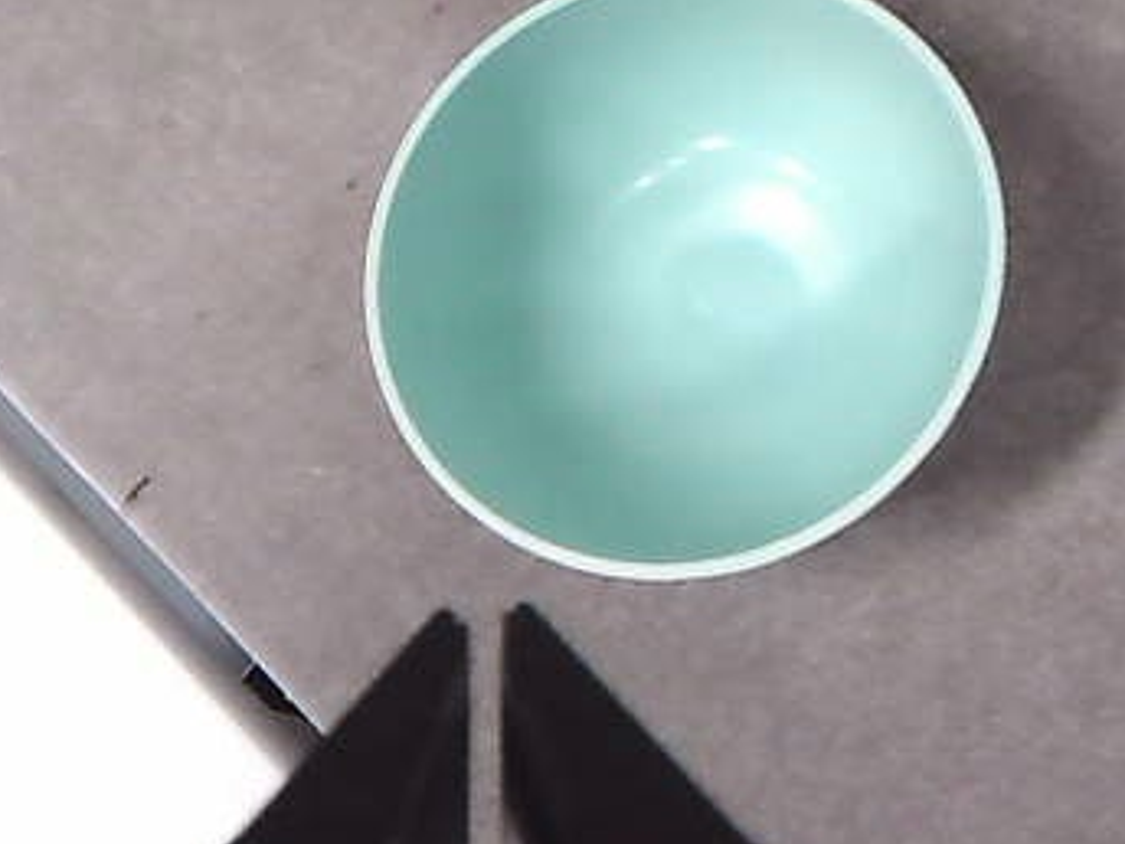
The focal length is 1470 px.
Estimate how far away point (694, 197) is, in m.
0.322
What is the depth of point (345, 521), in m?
0.341
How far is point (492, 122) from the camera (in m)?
0.301
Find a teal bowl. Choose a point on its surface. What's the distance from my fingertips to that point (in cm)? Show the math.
Where the fingertips would meet: at (488, 657), depth: about 12.3 cm
Teal bowl: at (688, 250), depth: about 32.4 cm
Forward = object depth - fingertip depth = 32.4 - 12.3 = 20.1 cm
Right of the fingertips: about 4.6 cm
Down from the fingertips: about -4.1 cm
Straight-line distance = sqrt(forward^2 + right^2 + down^2) = sqrt(20.1^2 + 4.6^2 + (-4.1)^2) = 21.0 cm
